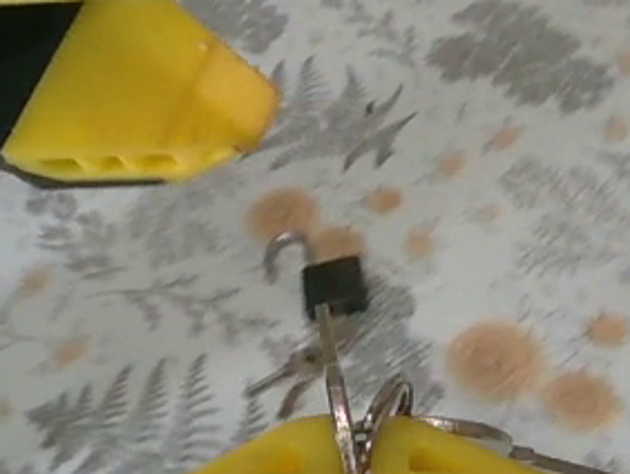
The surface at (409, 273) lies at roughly 0.444 m from the camera.
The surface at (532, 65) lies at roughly 0.526 m from the camera.
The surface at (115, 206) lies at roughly 0.520 m from the camera.
